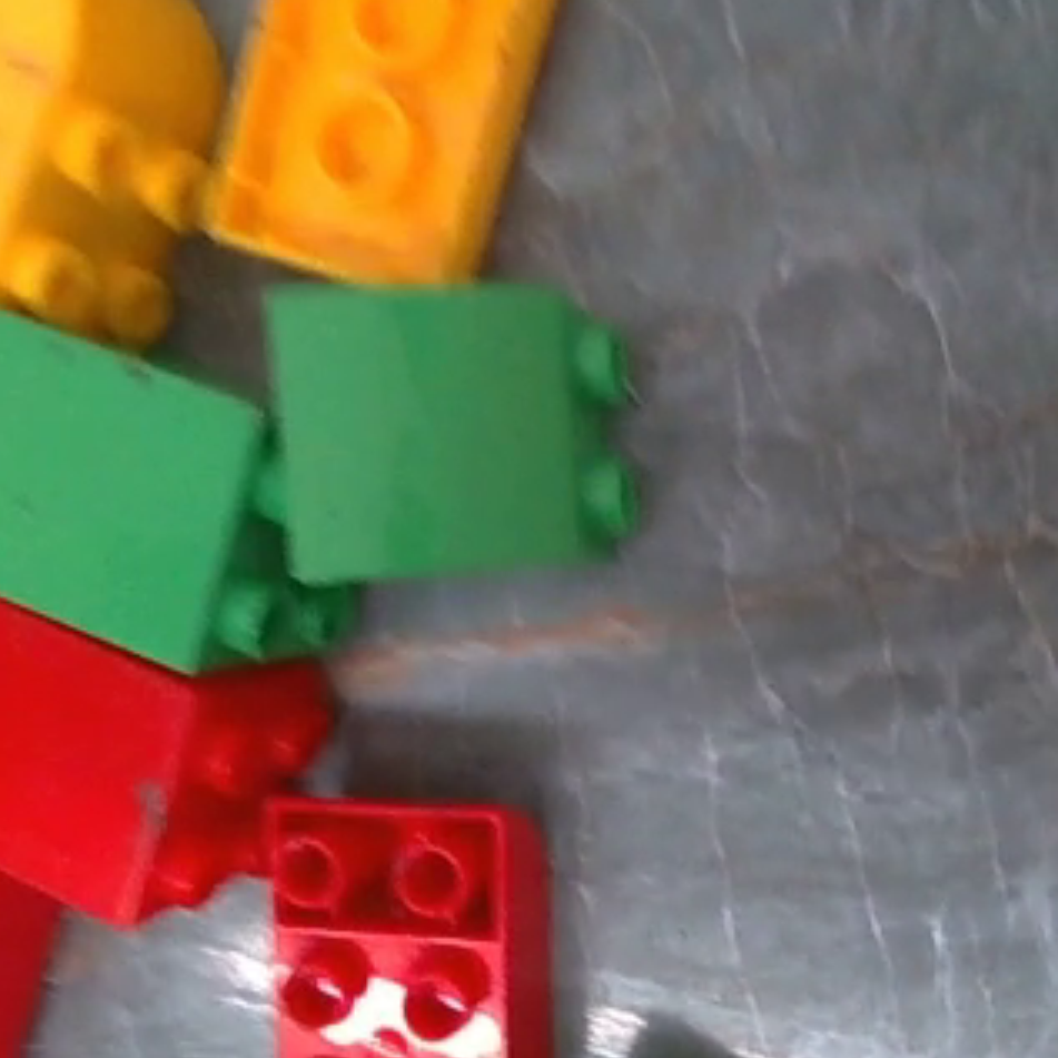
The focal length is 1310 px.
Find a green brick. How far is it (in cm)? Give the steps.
Location: (108, 502)
Opposite edges: (101, 640), (200, 385)
Size in pixels = sqrt((200 - 101)^2 + (640 - 385)^2) = 274 px
Actual size ≈ 3.2 cm
Distance = focal length * actual size / size in pixels = 1310 * 3.2 / 274 = 15.3 cm
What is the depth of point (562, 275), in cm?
16.6
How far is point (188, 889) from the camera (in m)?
0.158
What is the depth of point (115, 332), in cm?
16.9
